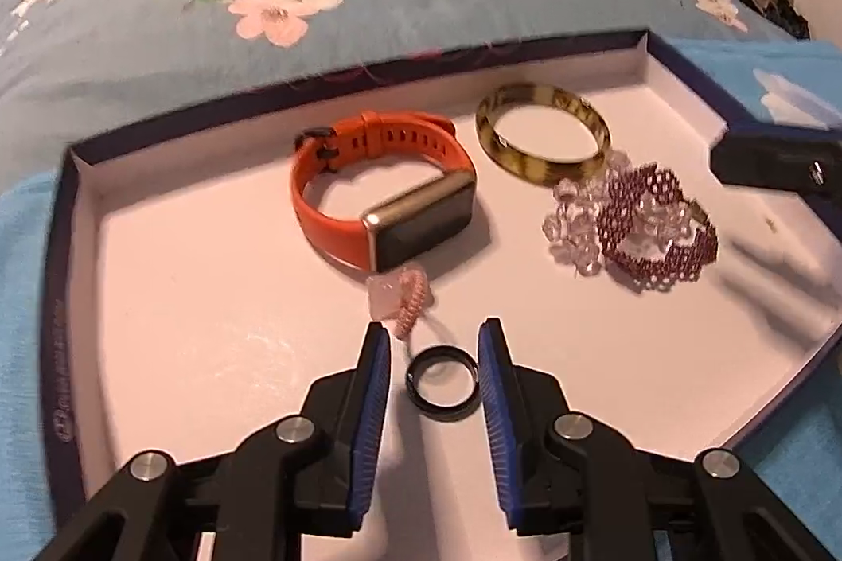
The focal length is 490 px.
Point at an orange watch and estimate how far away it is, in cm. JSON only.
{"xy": [376, 241], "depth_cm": 14.8}
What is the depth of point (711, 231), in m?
0.184
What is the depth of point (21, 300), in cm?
13.6
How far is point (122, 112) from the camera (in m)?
0.310
